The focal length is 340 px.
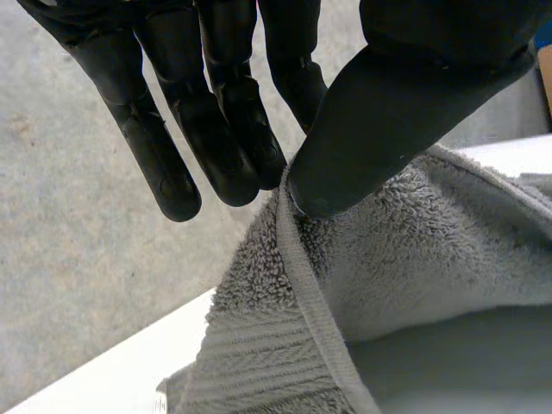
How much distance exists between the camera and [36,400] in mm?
538

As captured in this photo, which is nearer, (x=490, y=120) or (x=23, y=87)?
(x=23, y=87)

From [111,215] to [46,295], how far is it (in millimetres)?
170

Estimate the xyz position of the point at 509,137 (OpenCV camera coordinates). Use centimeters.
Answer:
(77.7, -24.2, 112.2)

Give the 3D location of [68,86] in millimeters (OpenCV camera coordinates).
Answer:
(-360, -213, 580)

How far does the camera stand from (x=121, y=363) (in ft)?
1.791

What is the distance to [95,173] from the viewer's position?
60.0 centimetres

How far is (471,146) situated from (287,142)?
639 millimetres

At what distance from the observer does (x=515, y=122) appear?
1133 millimetres

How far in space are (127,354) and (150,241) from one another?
19.8 centimetres

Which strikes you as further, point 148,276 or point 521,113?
point 521,113

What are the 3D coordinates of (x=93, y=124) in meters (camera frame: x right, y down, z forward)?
(-0.325, -0.152, 0.597)

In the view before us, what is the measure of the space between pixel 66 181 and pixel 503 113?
4.115 feet

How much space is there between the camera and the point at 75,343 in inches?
23.25

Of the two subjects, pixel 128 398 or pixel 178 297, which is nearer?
pixel 128 398

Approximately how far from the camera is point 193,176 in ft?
2.215

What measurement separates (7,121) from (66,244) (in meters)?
0.220

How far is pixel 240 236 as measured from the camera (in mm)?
719

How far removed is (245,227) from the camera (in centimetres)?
72.4

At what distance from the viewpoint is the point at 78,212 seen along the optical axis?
590 millimetres

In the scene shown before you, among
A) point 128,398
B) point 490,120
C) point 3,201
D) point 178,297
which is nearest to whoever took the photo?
point 128,398

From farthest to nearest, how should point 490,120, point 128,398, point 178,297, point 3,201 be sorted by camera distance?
point 490,120 → point 178,297 → point 3,201 → point 128,398

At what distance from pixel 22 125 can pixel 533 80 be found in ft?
4.876
